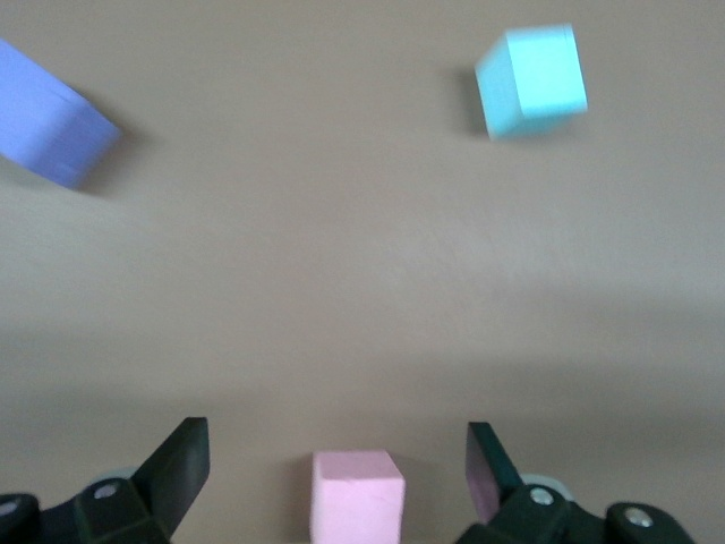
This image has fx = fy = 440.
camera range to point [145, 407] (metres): 0.340
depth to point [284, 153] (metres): 0.367
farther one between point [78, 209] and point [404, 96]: point [404, 96]
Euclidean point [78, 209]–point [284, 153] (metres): 0.165
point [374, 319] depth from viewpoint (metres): 0.376
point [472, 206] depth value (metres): 0.396
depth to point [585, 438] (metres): 0.406
